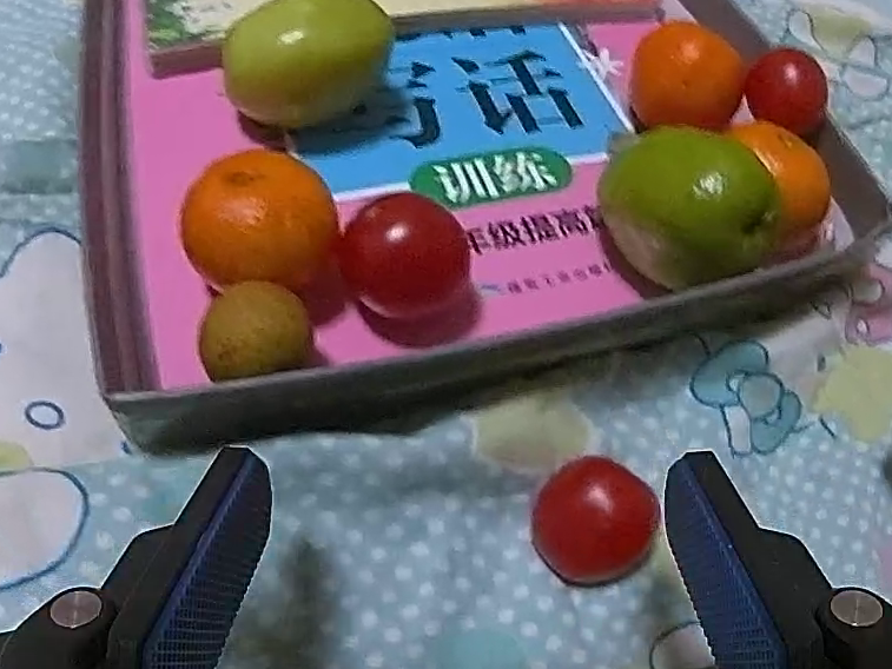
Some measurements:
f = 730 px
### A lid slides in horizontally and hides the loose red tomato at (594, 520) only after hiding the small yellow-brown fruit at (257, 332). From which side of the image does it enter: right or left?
left

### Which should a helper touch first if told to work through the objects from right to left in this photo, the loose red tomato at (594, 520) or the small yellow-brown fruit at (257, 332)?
the loose red tomato

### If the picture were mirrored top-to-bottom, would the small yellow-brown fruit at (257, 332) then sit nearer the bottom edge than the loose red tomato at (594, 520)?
yes

